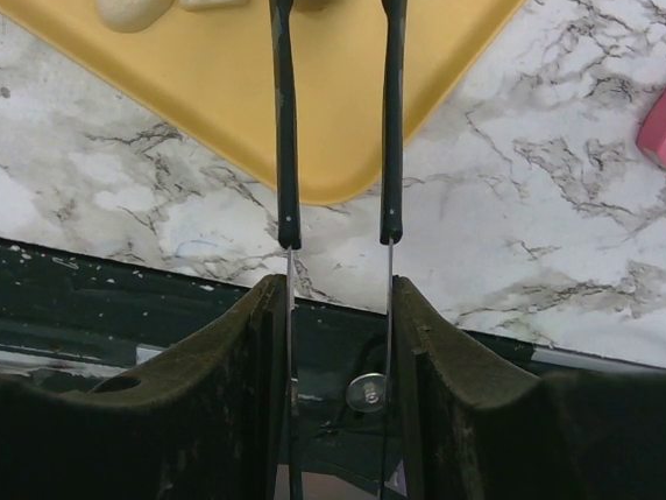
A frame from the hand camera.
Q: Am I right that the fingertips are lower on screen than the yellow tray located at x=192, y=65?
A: Yes.
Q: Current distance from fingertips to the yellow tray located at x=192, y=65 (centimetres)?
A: It measures 13.0cm.
